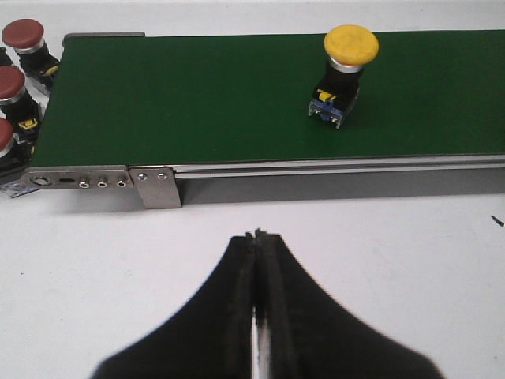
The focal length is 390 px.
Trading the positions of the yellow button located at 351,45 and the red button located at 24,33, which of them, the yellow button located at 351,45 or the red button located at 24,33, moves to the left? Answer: the yellow button
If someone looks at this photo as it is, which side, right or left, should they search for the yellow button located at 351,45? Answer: right
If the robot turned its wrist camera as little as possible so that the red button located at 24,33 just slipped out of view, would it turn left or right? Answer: right
